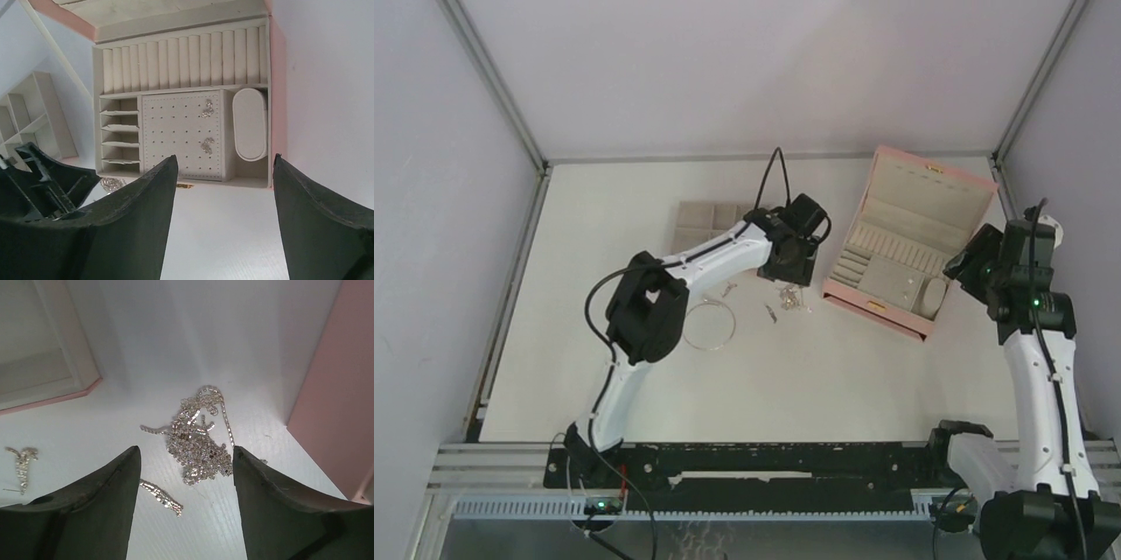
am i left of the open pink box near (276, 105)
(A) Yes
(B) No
A
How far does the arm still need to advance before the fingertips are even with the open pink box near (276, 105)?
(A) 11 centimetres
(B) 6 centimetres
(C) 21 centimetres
A
